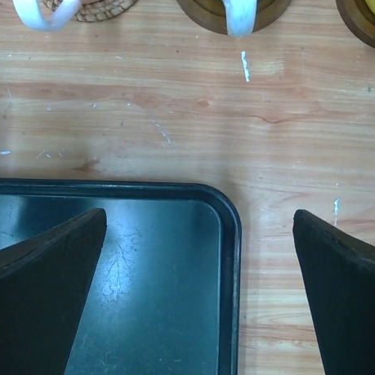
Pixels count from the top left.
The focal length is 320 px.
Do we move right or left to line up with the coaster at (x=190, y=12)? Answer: Left
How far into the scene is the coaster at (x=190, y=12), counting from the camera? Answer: 261 mm
